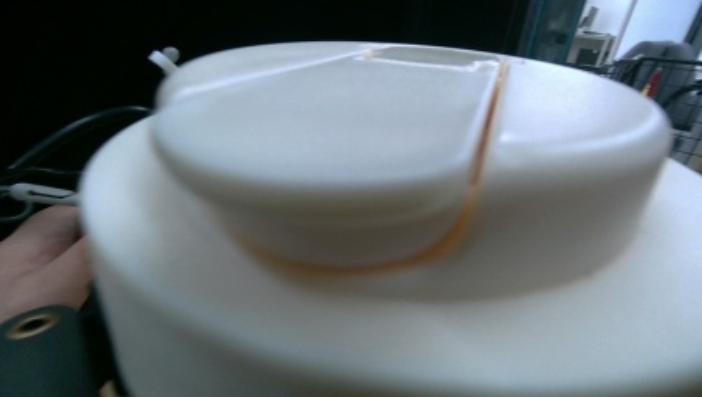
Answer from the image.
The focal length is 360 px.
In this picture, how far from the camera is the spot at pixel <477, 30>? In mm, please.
1264 millimetres.
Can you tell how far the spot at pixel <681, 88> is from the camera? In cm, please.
276 centimetres.
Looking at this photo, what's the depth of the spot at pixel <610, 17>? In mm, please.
3825 millimetres.
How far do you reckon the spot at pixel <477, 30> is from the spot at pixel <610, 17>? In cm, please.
372 centimetres.
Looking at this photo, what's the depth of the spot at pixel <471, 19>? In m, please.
1.27 metres.
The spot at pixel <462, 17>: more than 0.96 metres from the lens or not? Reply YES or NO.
YES.
